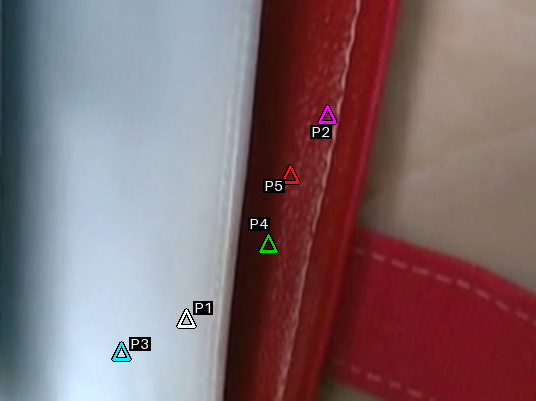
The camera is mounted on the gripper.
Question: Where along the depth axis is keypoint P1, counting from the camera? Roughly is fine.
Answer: 0.09 m

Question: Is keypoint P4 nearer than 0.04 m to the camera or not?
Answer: no

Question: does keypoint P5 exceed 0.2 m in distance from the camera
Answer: no

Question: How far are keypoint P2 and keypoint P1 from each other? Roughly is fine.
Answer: 0.03 m

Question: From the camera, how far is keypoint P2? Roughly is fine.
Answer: 0.08 m

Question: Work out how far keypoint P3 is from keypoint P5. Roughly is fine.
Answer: 0.04 m

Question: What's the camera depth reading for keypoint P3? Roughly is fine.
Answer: 0.10 m

